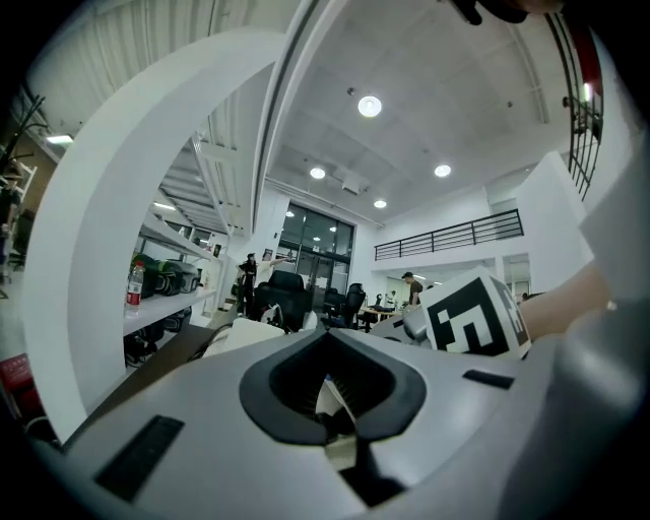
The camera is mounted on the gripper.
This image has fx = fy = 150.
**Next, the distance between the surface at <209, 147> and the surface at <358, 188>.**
5.04 m

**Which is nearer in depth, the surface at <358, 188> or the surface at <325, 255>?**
The surface at <358, 188>

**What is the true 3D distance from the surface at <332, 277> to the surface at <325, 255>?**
1.06 m

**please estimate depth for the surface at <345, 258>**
7.24 m

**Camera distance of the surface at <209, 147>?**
1.51 m

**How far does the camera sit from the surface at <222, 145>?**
1.60 m

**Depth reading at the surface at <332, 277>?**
6.85 m

